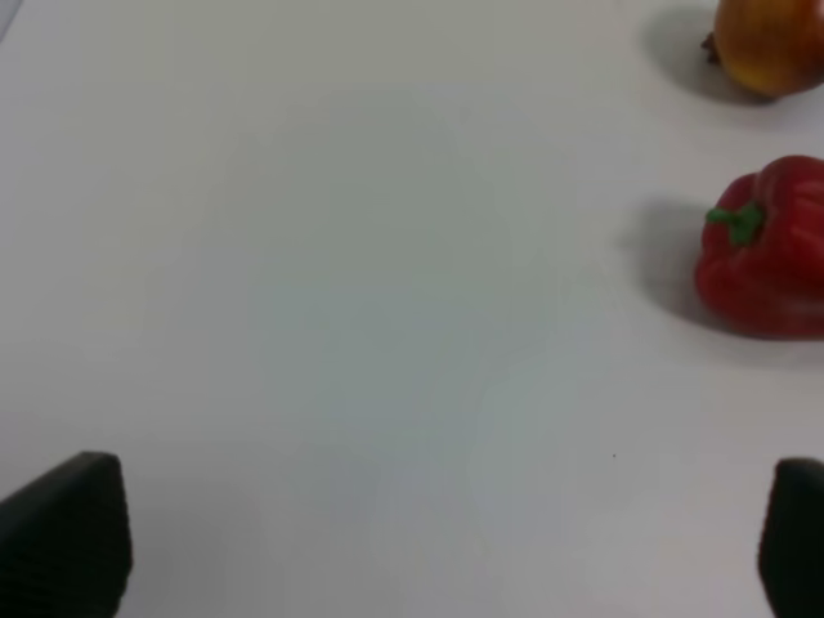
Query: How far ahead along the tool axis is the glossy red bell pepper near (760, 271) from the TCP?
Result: around 18.9 centimeters
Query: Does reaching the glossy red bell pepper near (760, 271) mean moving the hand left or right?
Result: right
